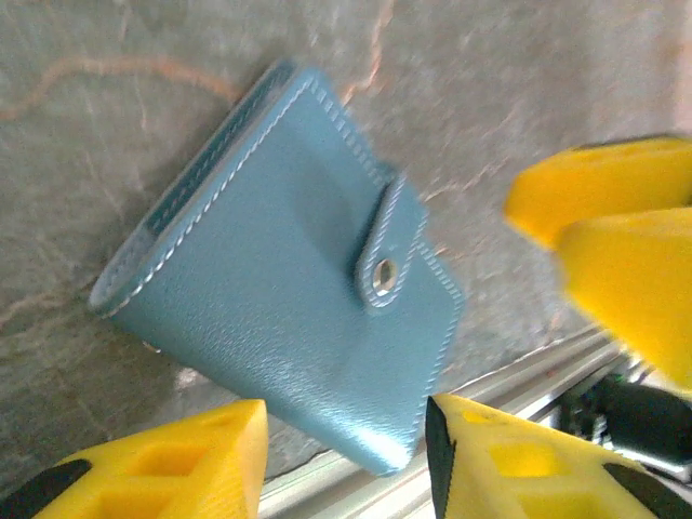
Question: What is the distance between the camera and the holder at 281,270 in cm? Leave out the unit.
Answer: 10.1

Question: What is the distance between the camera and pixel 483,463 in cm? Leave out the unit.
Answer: 6.4

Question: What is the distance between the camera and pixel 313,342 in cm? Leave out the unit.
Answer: 10.9

